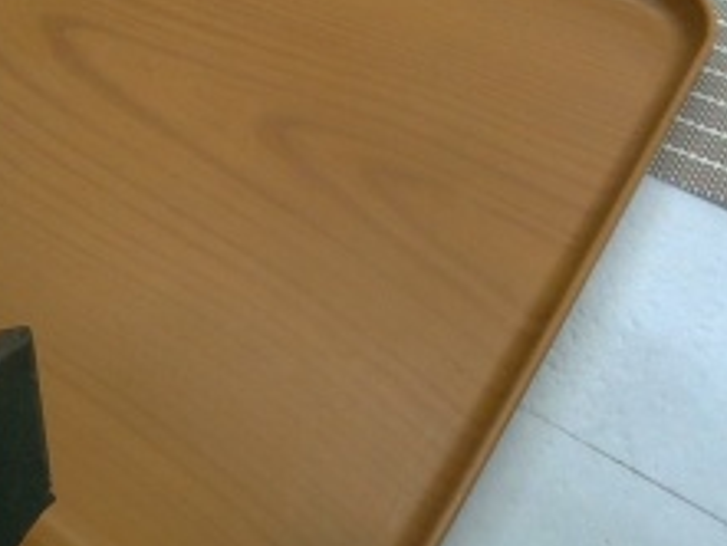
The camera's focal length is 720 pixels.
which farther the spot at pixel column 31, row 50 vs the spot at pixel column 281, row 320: the spot at pixel column 31, row 50
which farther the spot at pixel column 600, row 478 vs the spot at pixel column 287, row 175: the spot at pixel column 287, row 175
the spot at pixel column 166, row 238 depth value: 8.4 in
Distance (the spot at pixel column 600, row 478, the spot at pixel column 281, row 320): 3.7 in
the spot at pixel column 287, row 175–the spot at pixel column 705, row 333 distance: 5.1 in
